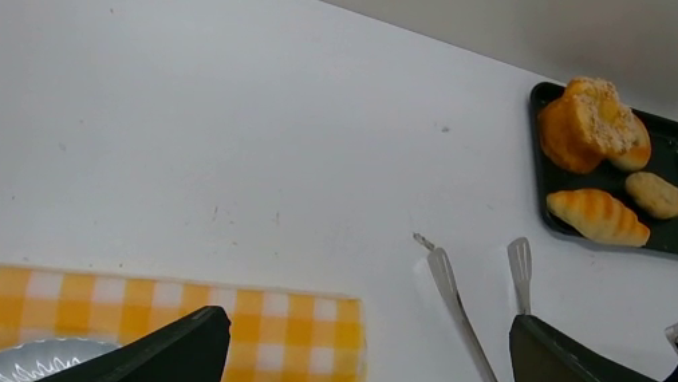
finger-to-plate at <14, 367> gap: 39 centimetres
